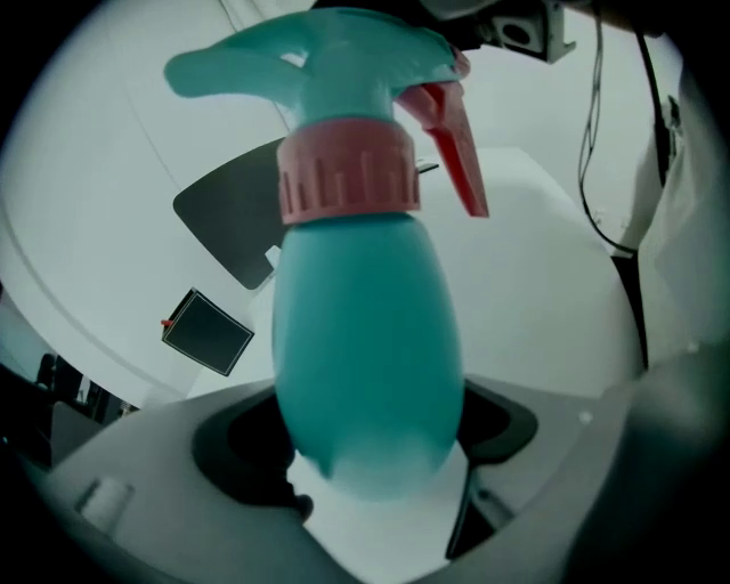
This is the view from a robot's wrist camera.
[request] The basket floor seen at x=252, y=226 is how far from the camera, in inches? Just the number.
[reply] not found
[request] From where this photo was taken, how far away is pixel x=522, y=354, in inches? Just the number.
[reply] 4.2
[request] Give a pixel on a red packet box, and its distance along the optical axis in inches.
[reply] can't see any red packet box
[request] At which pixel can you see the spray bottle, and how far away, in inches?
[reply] x=367, y=332, 1.8 inches
